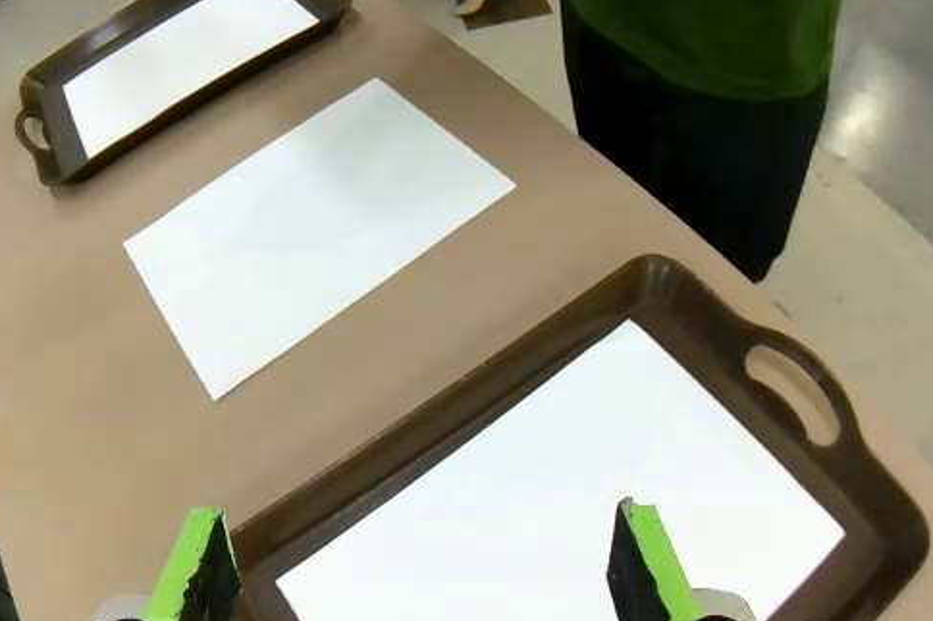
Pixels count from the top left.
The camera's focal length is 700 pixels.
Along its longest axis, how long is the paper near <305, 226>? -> 29.5 cm
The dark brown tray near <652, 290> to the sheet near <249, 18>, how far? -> 58.6 cm
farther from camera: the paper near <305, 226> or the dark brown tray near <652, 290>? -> the paper
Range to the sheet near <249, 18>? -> 77.4 cm
